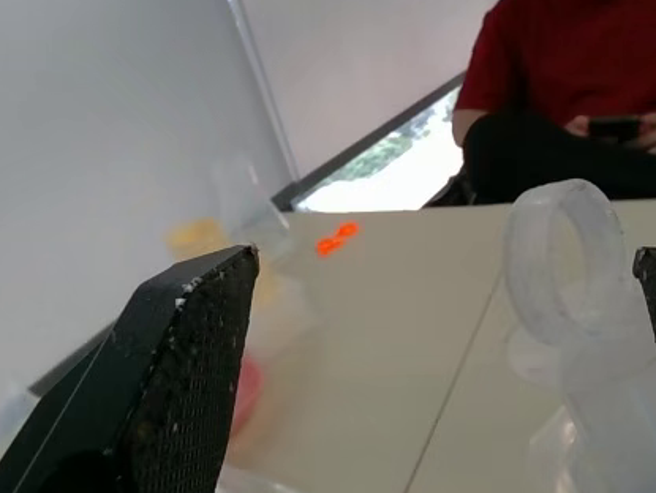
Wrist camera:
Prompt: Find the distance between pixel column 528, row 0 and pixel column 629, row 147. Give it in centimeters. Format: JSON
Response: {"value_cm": 43.2}

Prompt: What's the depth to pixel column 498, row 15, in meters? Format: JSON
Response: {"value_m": 1.156}

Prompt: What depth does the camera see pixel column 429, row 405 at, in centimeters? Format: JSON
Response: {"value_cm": 47.8}

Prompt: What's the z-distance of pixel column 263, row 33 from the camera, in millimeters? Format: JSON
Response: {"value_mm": 1034}

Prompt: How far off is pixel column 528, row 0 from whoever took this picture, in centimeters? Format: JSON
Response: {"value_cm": 110.7}

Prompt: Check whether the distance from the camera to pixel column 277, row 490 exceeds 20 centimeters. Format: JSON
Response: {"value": true}

